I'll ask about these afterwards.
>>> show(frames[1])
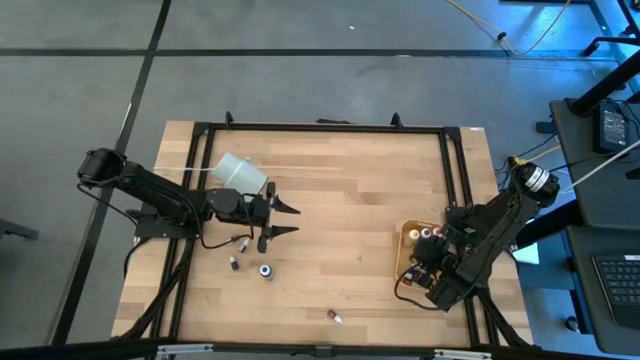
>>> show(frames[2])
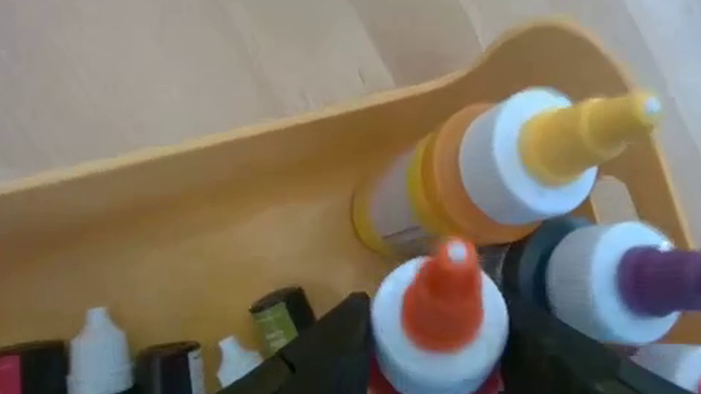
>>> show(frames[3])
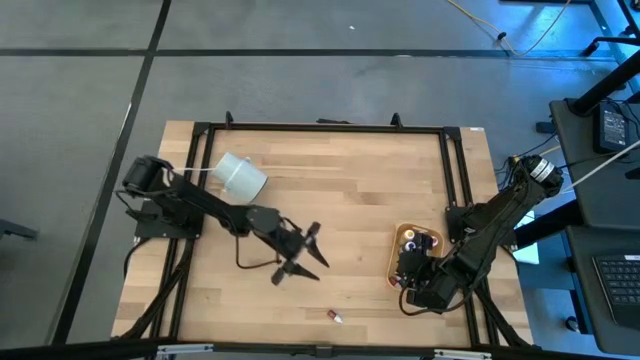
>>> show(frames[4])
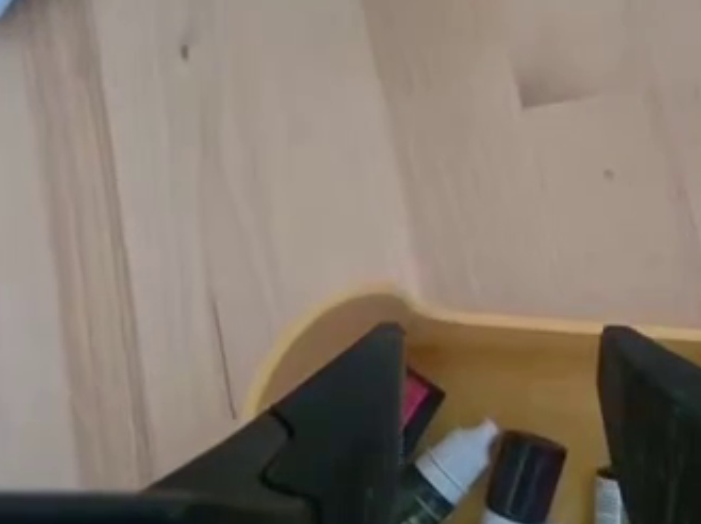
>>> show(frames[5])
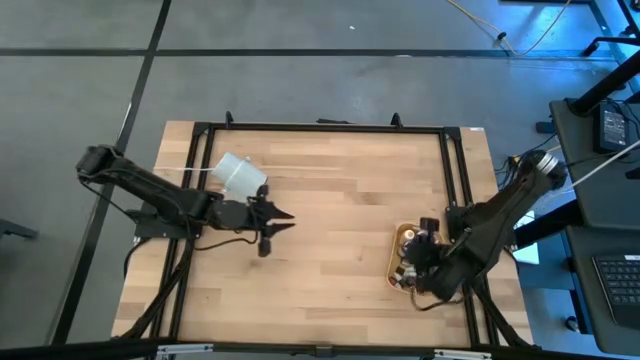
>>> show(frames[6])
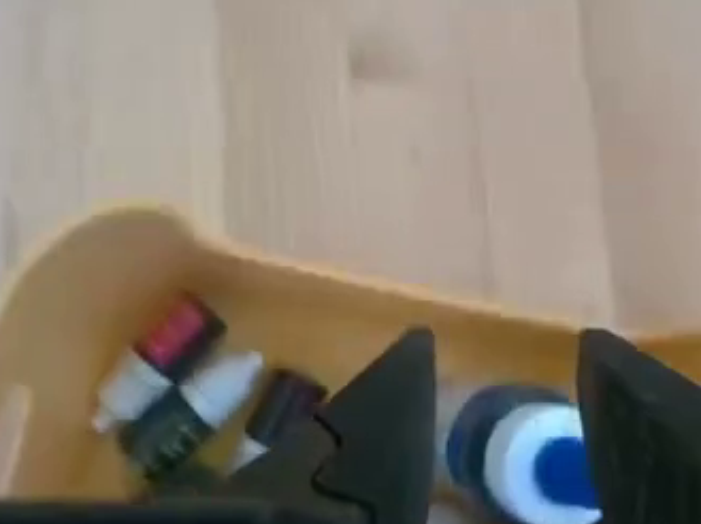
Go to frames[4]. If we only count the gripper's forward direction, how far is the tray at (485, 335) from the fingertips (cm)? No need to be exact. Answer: 7
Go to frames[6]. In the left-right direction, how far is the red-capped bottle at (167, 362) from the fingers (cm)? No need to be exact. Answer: 9 to the left
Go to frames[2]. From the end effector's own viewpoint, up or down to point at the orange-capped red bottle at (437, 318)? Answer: up
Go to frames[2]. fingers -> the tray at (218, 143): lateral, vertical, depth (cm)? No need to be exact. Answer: 5 to the left, 4 up, 2 forward
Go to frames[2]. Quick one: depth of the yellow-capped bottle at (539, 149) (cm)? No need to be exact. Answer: 9
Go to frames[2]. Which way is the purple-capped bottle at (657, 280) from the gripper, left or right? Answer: right
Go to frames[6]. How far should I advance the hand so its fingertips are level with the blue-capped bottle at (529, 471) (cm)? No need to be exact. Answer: 4
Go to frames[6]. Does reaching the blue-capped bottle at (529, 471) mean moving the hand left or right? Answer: right
